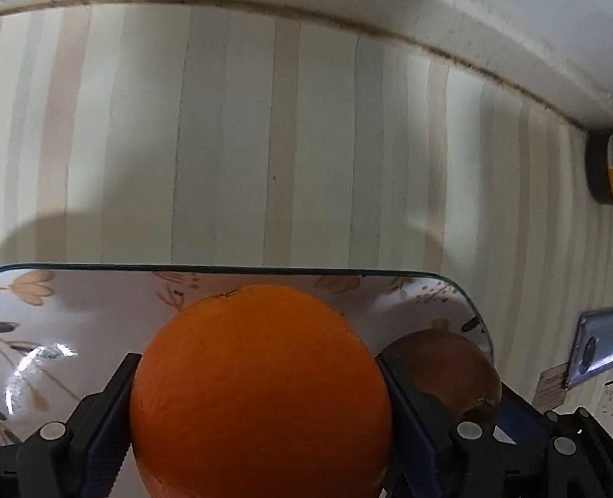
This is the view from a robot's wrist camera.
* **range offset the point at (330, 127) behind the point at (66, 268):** 0.05 meters
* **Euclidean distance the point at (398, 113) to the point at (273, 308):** 0.12 meters
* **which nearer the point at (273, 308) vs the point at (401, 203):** the point at (273, 308)
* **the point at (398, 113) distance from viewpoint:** 0.16 meters
